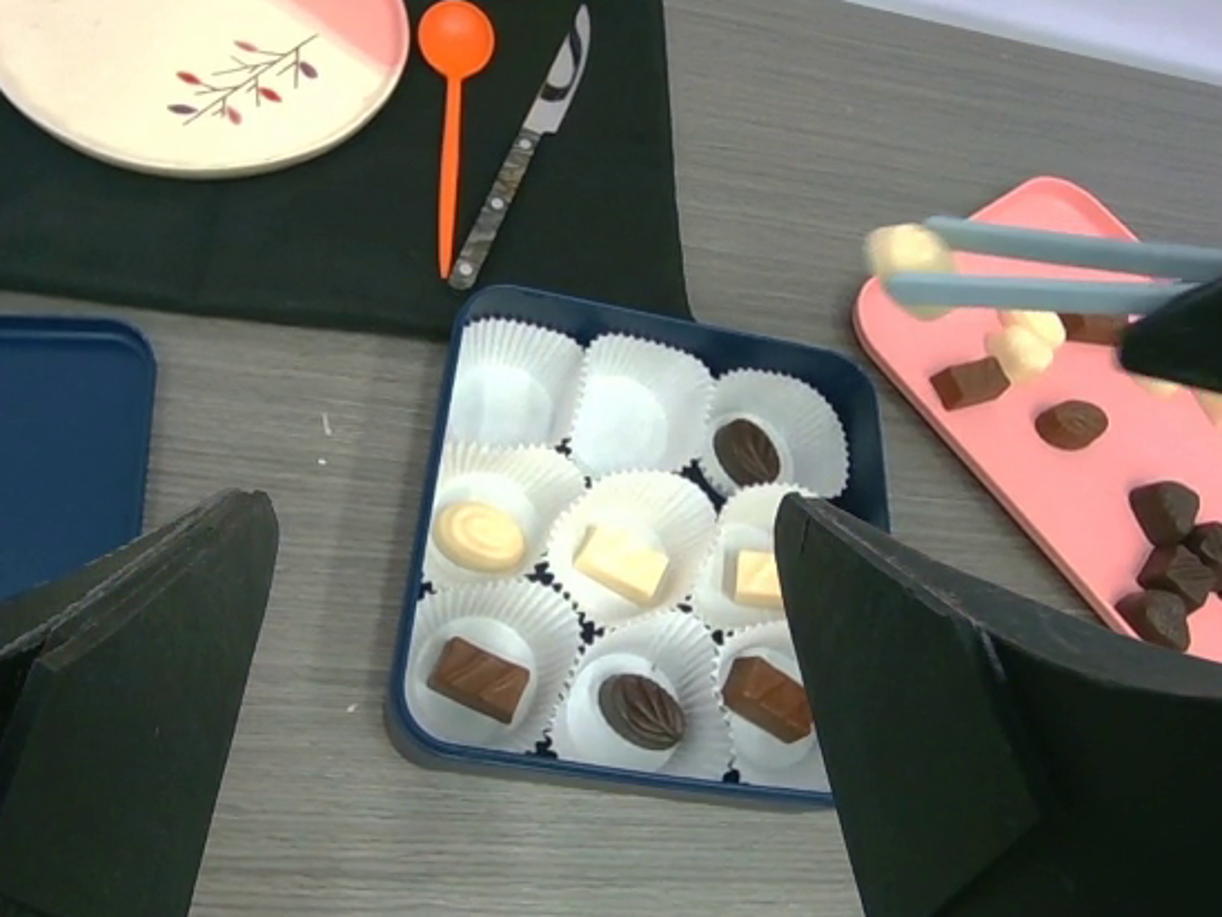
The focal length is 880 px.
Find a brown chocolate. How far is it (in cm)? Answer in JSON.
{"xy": [973, 381], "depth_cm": 43.9}
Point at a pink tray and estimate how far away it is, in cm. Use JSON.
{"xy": [1067, 501], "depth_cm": 43.6}
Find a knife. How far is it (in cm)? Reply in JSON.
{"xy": [553, 101], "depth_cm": 47.9}
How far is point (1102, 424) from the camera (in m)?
0.443
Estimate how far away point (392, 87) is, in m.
0.450
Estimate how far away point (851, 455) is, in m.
0.382
